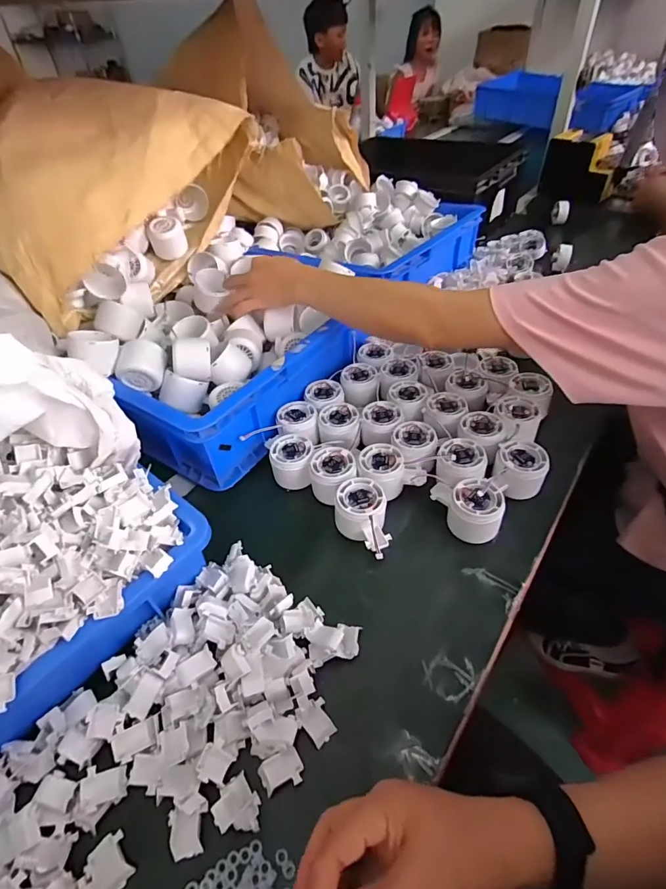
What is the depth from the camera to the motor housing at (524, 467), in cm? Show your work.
Opposite edges: (492, 470), (549, 469)
True size parallel to the image plane: about 7.0 cm
Size in the image = sqrt((549 - 492)^2 + (470 - 469)^2) = 57 px
Focal length: about 440 px
Distance from the camera = focal length * true size / size in the image = 440 * 7.0 / 57 = 54.0 cm
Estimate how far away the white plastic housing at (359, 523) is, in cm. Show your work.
Opposite edges: (367, 478), (377, 559)
True size parallel to the image plane: about 9.5 cm
Size in the image = sqrt((377 - 367)^2 + (559 - 478)^2) = 82 px
Distance from the camera = focal length * true size / size in the image = 440 * 9.5 / 82 = 51.0 cm
